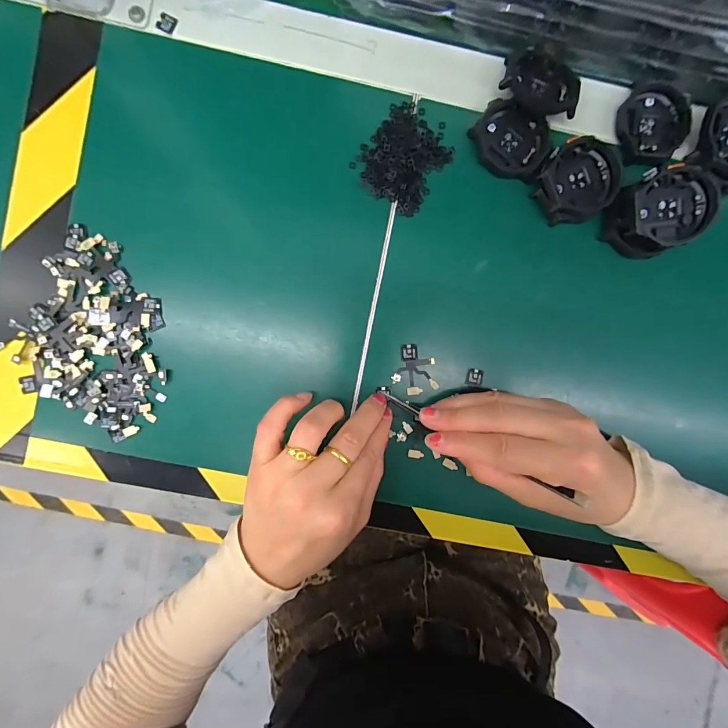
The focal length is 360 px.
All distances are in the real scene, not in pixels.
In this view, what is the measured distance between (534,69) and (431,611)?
0.466 meters

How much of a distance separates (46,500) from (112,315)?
113.3 centimetres

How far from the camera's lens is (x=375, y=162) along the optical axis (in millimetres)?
246

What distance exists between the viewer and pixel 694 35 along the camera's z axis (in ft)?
0.762

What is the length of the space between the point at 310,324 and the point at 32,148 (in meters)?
0.337

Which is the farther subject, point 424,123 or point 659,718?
point 659,718

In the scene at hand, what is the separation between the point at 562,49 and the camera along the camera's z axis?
254 millimetres

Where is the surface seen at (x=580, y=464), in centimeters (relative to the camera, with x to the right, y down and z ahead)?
(11.0, 5.1, 18.3)

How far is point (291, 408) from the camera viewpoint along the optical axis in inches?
8.26

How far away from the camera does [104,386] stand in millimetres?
240

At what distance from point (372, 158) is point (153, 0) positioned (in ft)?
0.586

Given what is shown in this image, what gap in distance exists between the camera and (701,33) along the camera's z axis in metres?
0.230

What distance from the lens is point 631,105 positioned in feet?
0.820

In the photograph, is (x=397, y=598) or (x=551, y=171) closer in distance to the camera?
(x=551, y=171)

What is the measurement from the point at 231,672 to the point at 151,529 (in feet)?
1.530

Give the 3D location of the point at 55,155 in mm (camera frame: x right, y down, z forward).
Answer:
(-207, -140, 241)

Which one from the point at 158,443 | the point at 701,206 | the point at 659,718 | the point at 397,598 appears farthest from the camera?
the point at 659,718

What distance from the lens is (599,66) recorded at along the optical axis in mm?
260

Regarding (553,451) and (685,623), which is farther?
(685,623)

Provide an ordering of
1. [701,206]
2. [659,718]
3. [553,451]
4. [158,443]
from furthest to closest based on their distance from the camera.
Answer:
[659,718] → [158,443] → [701,206] → [553,451]

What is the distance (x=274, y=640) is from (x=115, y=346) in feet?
1.259

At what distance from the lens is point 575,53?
0.256m

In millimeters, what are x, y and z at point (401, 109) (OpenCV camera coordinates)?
(26, -176, 250)
